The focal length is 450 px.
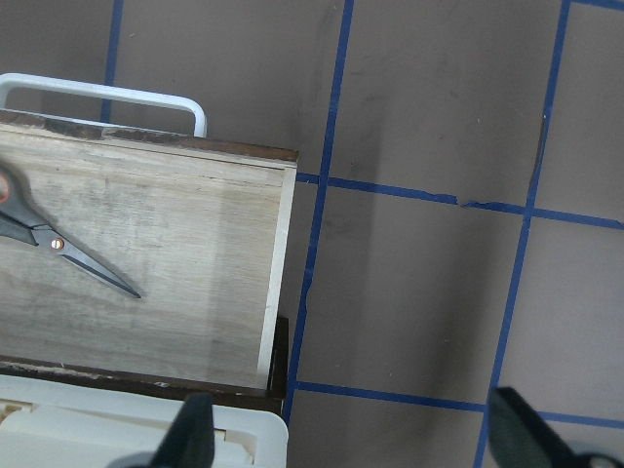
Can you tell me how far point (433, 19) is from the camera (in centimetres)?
48.9

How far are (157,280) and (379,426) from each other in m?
0.32

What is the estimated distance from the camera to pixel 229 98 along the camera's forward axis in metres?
0.49

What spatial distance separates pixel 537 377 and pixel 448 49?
1.293 feet

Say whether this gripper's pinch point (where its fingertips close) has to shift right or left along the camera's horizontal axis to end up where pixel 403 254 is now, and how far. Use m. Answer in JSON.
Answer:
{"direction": "right", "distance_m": 0.090}

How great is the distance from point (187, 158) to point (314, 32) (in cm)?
22.8

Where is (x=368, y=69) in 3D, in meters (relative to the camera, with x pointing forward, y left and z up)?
(0.492, -0.059, 0.181)

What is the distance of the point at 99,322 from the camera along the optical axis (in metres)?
0.38

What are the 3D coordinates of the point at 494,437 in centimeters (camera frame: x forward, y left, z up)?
(14.0, -5.6, -6.2)

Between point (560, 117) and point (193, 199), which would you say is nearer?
point (193, 199)

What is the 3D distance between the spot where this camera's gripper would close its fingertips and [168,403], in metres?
0.18

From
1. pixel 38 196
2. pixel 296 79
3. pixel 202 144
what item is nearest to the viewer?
pixel 202 144

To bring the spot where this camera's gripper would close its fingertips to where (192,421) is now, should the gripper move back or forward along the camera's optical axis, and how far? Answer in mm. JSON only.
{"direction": "back", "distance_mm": 35}

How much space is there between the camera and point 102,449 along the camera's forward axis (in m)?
0.26

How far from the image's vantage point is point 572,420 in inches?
21.47

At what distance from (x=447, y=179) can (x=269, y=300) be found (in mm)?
268

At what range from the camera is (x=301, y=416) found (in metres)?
0.53

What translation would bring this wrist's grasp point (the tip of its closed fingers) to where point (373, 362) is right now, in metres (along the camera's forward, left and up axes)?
(0.365, -0.058, -0.089)

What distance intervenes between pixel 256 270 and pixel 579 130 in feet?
1.30

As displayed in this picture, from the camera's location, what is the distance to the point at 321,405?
0.53 m

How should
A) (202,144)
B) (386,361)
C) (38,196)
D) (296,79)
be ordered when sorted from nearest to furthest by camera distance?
(202,144)
(38,196)
(296,79)
(386,361)

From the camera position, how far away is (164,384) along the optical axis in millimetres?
306

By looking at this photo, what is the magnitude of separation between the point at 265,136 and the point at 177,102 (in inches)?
5.88

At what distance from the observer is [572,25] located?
49.6 cm

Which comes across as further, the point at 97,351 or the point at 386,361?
the point at 386,361

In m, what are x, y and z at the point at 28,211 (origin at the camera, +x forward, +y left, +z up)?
(0.377, 0.238, 0.021)
